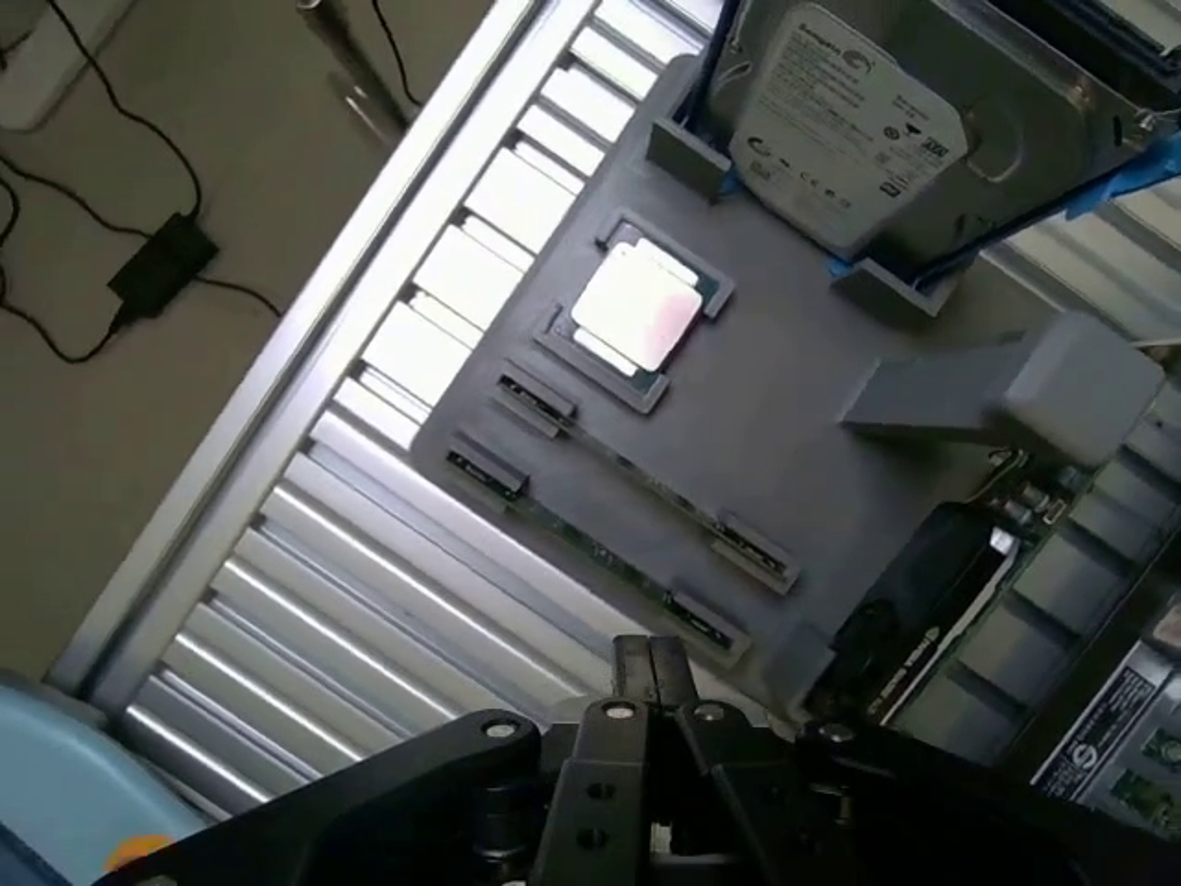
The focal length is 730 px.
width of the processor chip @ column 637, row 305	4 centimetres.
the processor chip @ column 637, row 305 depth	29 centimetres.
